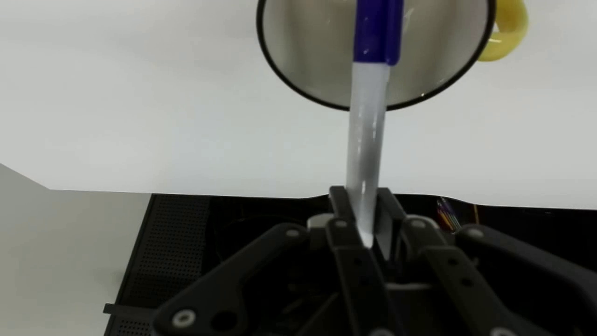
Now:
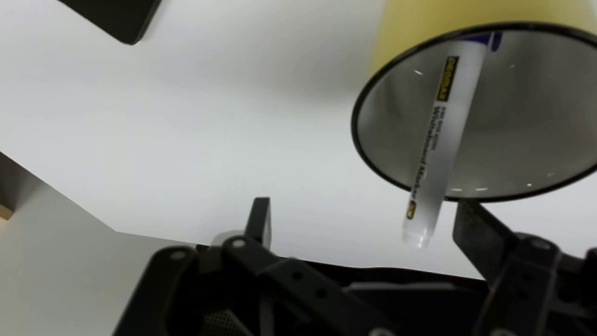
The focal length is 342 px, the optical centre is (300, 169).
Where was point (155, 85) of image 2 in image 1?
out of view
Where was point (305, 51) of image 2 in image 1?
out of view
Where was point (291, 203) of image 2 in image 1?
[223, 127]
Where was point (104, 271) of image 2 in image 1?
[51, 237]
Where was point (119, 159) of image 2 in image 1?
[19, 91]
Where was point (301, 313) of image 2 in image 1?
on the gripper
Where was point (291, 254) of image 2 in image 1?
[238, 190]
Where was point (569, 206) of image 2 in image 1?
[496, 95]
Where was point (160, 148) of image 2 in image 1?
[61, 70]
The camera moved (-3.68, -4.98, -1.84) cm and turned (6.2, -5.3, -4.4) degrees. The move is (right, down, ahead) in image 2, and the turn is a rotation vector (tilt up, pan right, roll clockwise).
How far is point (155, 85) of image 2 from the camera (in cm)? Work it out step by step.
Match in image 1: out of view, so can't triangulate
Depth ≈ 28.6 cm
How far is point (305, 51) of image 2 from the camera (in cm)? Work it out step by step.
Match in image 1: out of view, so can't triangulate
Depth ≈ 22.4 cm
